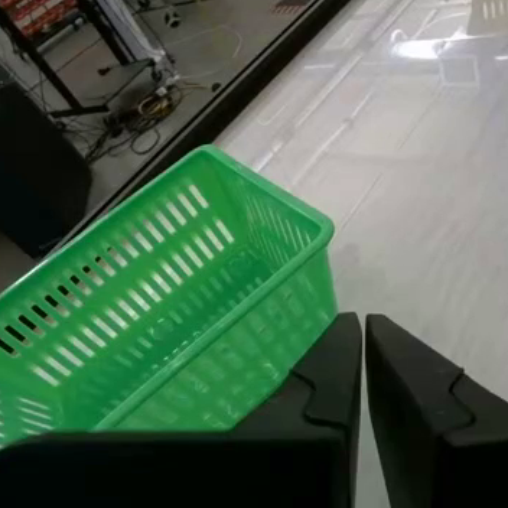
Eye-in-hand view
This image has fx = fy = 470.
(1) For the slowest grab of the green basket at column 153, row 329, should the gripper parked at the left or right edge of the picture be used?
Solution: Right
(2) Tapping the green basket at column 153, row 329 on its left edge sends it which way, away from the centre or toward the centre of the image?
Solution: Toward the centre
